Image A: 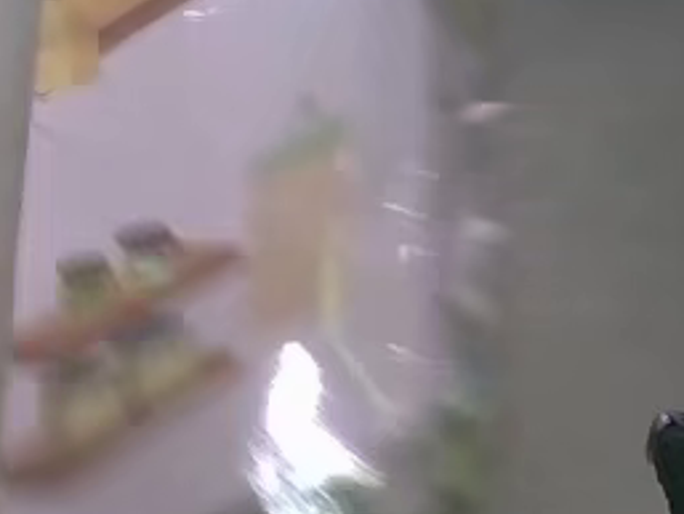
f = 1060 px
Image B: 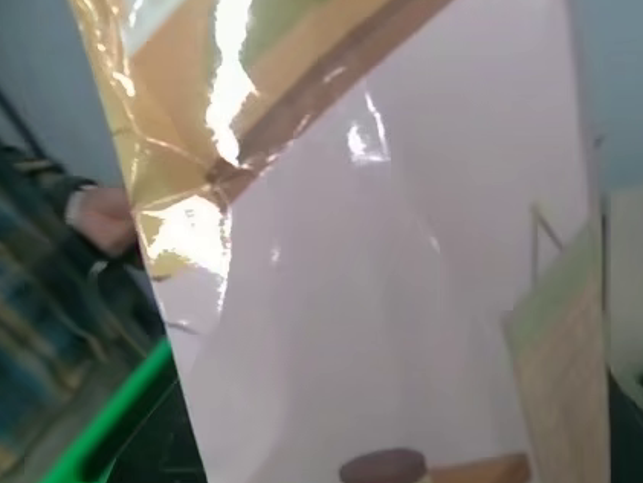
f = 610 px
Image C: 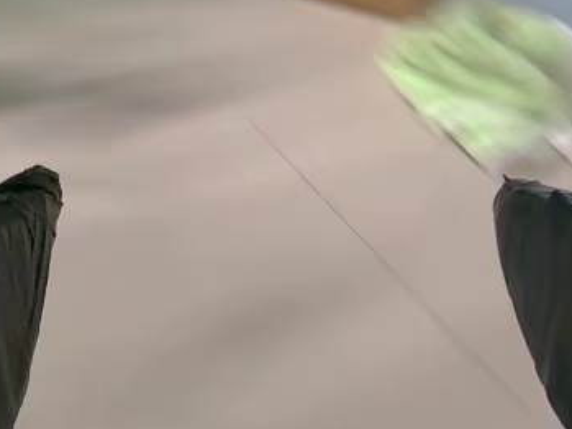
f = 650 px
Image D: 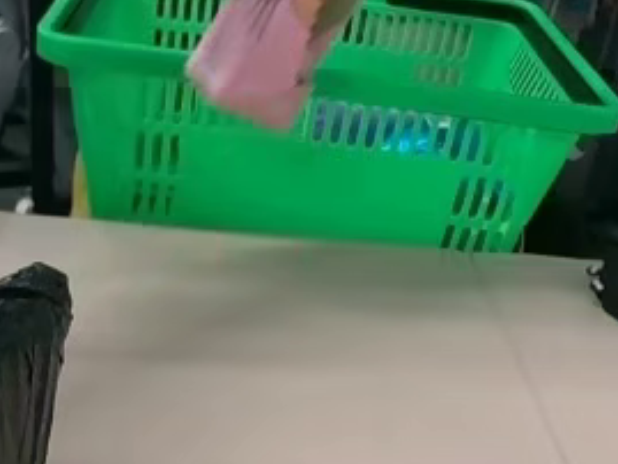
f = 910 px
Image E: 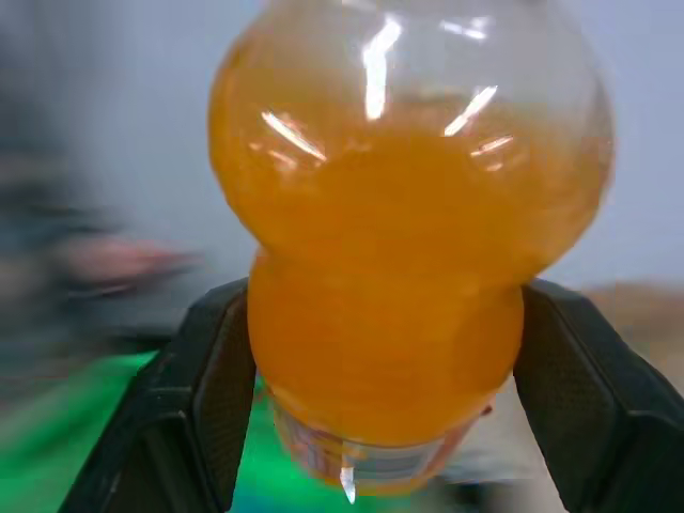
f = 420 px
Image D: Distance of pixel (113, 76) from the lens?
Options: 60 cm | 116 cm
60 cm
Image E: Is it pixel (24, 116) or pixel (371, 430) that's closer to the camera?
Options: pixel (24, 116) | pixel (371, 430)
pixel (371, 430)
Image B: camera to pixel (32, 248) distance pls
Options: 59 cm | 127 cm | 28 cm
59 cm
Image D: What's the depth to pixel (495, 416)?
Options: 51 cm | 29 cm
51 cm
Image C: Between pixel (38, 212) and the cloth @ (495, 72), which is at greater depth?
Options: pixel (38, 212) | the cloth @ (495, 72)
the cloth @ (495, 72)
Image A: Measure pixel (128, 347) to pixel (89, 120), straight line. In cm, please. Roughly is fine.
3 cm
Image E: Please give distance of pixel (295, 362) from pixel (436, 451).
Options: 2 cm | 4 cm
4 cm
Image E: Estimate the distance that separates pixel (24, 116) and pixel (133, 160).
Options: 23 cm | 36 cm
23 cm
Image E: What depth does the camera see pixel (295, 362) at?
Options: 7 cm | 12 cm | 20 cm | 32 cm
7 cm
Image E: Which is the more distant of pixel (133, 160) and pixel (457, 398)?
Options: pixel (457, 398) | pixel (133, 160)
pixel (133, 160)
